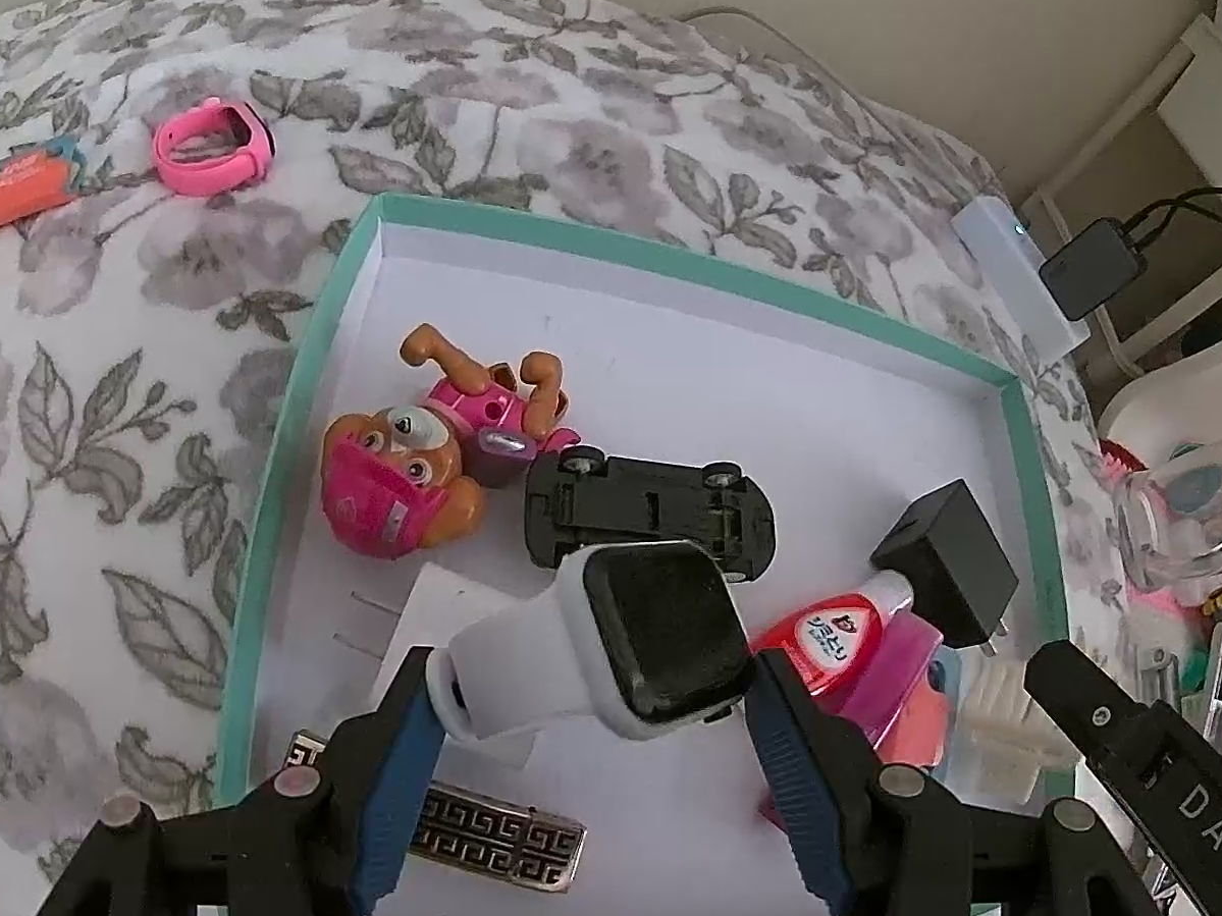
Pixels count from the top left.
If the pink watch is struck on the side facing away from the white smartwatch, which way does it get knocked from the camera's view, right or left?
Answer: right
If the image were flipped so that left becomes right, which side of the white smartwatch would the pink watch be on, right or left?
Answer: right
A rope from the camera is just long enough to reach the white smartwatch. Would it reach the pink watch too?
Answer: no
